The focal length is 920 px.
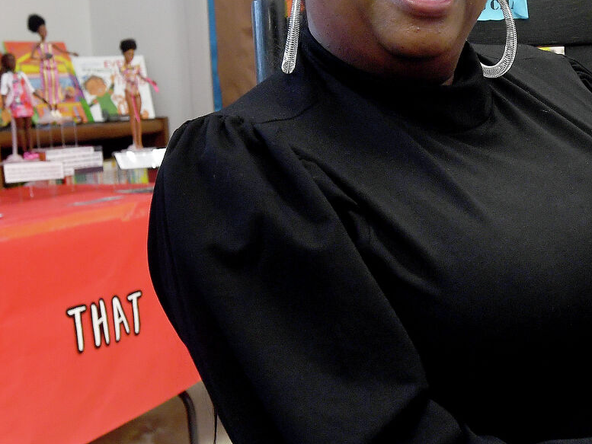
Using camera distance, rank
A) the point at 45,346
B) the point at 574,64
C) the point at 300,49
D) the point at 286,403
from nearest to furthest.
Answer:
the point at 286,403
the point at 300,49
the point at 574,64
the point at 45,346

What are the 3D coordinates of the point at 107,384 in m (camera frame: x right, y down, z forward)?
(-0.40, 0.36, 2.17)

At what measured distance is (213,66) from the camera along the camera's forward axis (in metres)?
3.31

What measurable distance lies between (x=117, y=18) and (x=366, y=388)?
3.05m

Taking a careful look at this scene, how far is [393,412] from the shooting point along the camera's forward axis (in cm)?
62

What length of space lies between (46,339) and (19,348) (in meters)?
0.07

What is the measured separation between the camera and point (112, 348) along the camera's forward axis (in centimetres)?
218

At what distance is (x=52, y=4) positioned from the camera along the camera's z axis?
3425 mm

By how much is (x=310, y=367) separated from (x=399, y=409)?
69 mm

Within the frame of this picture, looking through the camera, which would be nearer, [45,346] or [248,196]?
[248,196]

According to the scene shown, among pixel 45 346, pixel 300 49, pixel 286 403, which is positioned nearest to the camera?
pixel 286 403

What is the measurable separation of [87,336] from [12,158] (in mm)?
640

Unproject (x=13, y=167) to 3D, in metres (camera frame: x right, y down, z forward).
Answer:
(-0.66, -0.13, 2.39)

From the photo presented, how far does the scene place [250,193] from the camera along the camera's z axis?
0.69 m

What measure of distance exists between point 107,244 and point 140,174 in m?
0.59

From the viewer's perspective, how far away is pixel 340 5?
2.60 ft

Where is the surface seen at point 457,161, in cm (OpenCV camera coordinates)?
(14, -5, 80)

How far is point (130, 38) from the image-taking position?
11.2ft

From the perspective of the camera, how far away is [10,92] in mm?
2702

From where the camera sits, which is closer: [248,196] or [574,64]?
[248,196]

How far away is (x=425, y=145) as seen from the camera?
81 cm

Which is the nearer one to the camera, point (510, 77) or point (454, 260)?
point (454, 260)

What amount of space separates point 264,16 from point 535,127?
1.44 feet
